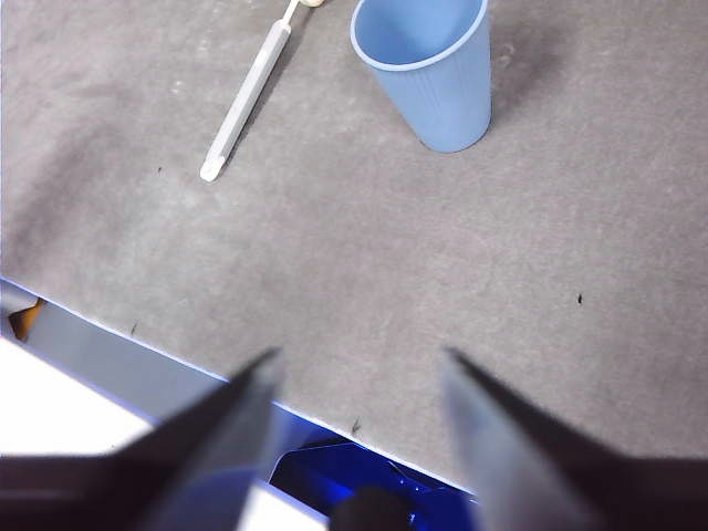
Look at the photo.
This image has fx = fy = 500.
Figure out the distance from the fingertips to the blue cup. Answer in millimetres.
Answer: 199 millimeters.
